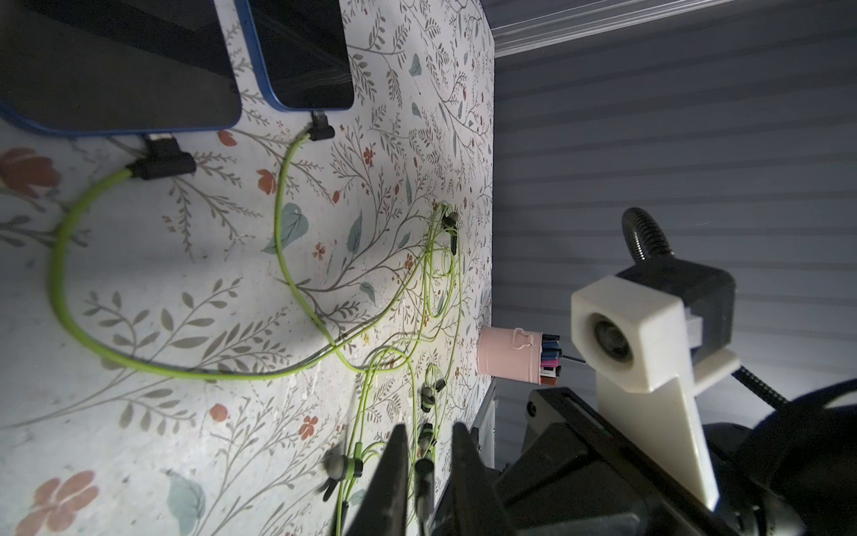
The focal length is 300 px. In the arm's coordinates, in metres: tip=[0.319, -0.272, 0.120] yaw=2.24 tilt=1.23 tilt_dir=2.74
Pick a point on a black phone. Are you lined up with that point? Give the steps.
Black phone: at (293, 30)
Spot straight below the gripper: (217, 390)
Error right in the picture ≈ 0.029 m
Error up in the picture ≈ 0.164 m
Picture right, in the arm's axes = (cos(yaw), sin(yaw)) = (cos(2.24), sin(2.24)) = (-0.620, 0.784)
Picture up, in the arm's axes = (-sin(yaw), cos(yaw)) = (-0.784, -0.620)
Move = error right * picture right + error up * picture up = 0.029 * (-0.620, 0.784) + 0.164 * (-0.784, -0.620) = (-0.147, -0.079) m
New position = tip + move = (0.319, -0.272) + (-0.147, -0.079) = (0.172, -0.351) m
Length of the move = sqrt((-0.147)^2 + (-0.079)^2) = 0.167 m
Lined up (within 0.02 m)? 0.167 >= 0.02, so no
